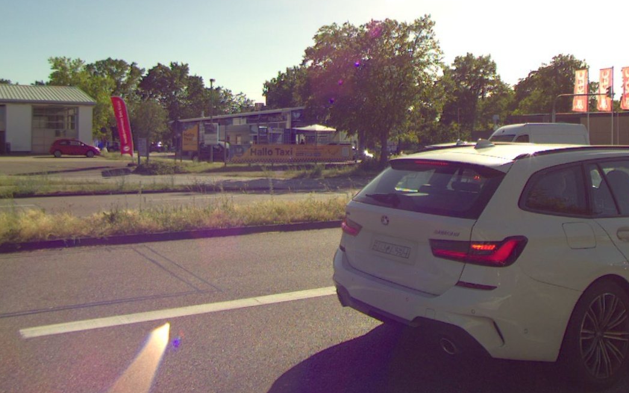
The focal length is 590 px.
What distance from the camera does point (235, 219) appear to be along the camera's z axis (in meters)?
9.50

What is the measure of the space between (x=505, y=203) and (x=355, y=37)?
3194 centimetres

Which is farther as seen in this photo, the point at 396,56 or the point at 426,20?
the point at 426,20

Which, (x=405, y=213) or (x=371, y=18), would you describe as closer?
(x=405, y=213)

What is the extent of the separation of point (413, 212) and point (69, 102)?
5558 cm

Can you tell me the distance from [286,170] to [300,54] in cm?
609

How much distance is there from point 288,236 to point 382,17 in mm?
25328

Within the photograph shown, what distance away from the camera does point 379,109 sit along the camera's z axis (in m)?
33.5

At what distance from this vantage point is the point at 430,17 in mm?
32662

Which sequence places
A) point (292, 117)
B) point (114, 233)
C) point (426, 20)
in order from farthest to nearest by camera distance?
point (292, 117) > point (426, 20) > point (114, 233)

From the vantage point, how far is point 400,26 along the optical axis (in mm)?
31925

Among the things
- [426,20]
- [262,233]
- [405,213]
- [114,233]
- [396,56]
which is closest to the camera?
[405,213]

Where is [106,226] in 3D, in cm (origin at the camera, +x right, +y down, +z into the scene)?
(-297, 41, 849)

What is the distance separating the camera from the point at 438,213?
11.5 feet

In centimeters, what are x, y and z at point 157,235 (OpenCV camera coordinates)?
(-231, 54, 877)

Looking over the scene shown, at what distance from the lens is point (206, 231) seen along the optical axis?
29.7ft

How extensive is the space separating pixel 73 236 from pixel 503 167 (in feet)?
20.7

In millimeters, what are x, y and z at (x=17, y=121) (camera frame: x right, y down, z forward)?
(-26027, -6335, 51165)

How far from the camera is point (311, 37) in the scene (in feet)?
107

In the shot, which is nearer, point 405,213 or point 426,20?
point 405,213

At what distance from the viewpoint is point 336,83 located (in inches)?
1197

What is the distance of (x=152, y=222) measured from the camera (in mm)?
8883

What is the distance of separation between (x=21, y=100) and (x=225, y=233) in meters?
49.5
